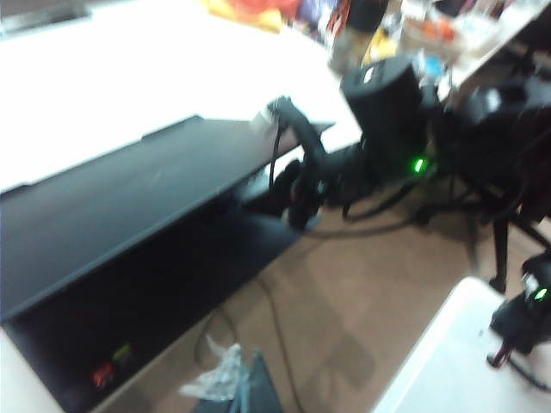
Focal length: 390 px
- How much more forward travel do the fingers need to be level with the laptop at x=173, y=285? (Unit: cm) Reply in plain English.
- Looking down the gripper's axis, the fingertips are behind the laptop at x=173, y=285 by 26.3 cm.
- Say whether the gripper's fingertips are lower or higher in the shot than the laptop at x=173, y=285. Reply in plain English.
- The gripper's fingertips are lower in the shot.
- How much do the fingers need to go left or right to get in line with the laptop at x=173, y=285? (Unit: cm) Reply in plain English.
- Measured left/right from the fingertips, the laptop at x=173, y=285 sits 11.1 cm to the left.
